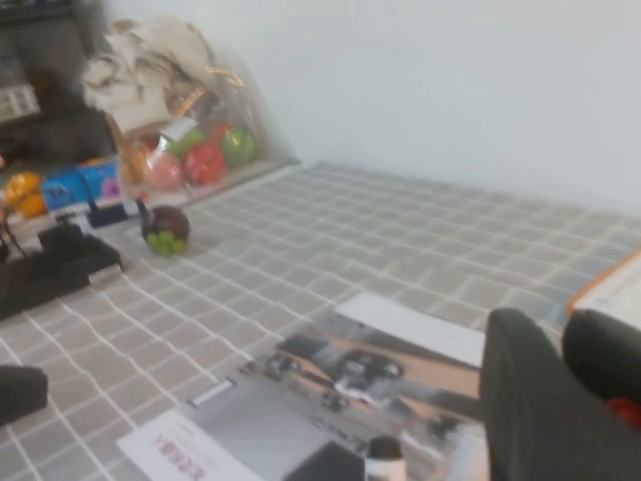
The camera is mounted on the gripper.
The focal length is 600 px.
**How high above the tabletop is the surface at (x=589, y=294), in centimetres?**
2.8

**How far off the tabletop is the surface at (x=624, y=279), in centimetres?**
2.8

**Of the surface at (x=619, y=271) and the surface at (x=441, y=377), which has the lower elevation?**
surface at (x=441, y=377)

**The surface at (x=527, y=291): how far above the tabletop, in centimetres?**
0.0

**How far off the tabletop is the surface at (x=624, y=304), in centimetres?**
2.5

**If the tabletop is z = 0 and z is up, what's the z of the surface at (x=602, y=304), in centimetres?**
2.5

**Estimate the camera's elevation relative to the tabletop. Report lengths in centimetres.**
30.7

